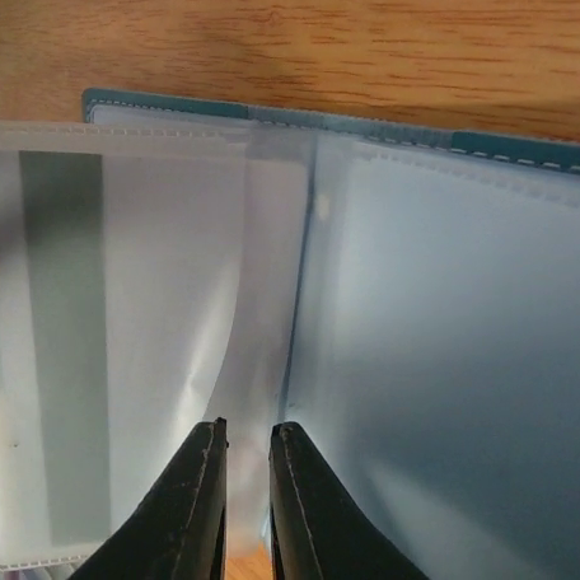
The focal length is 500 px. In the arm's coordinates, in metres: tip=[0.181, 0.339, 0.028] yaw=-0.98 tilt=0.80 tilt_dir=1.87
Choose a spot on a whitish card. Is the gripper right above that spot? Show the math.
Whitish card: pixel (164, 313)
Going straight down, the gripper lands at: (312, 410)
Gap right in the picture: about -0.017 m
Gap up in the picture: about 0.025 m
Picture right, in the arm's axes = (cos(yaw), sin(yaw)) = (cos(-0.98), sin(-0.98)) = (0.557, -0.830)
Picture up, in the arm's axes = (-sin(yaw), cos(yaw)) = (0.830, 0.557)
Move = gap right * picture right + gap up * picture up = -0.017 * (0.557, -0.830) + 0.025 * (0.830, 0.557) = (0.011, 0.028) m
New position = tip + move = (0.181, 0.339) + (0.011, 0.028) = (0.192, 0.367) m
Distance to move = sqrt(0.011^2 + 0.028^2) = 0.030 m
Lined up (within 0.02 m)? 0.030 >= 0.02, so no
